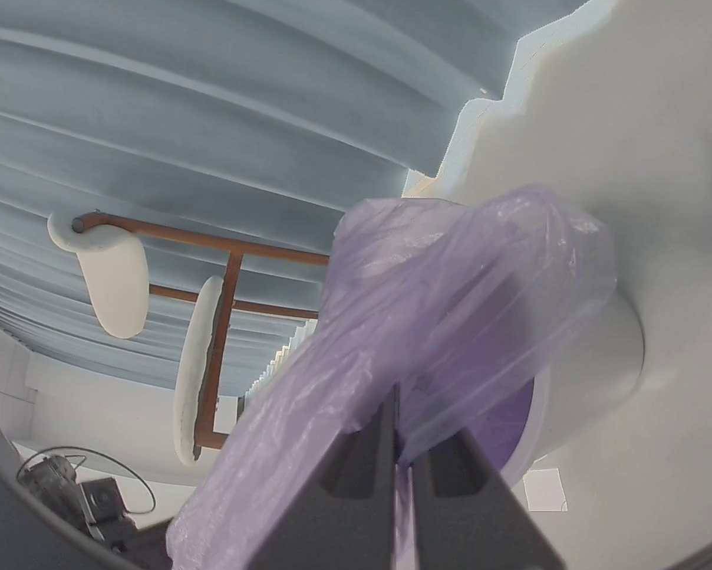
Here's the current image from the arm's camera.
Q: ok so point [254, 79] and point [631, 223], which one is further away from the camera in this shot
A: Point [254, 79]
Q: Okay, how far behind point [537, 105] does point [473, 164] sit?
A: Approx. 14.7 centimetres
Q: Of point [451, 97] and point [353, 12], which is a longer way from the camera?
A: Point [451, 97]
